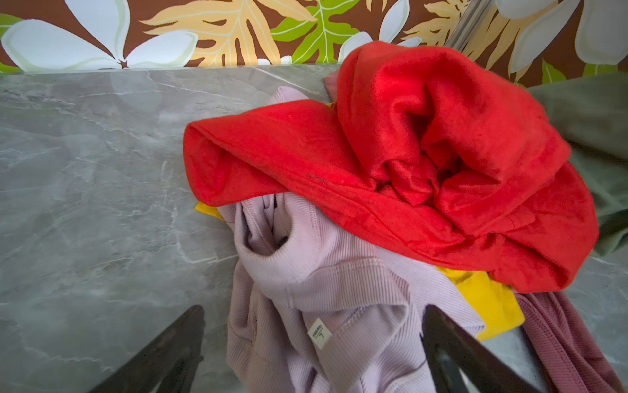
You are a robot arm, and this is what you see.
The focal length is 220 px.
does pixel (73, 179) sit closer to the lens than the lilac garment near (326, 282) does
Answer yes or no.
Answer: No
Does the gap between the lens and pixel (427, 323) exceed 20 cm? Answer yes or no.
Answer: No
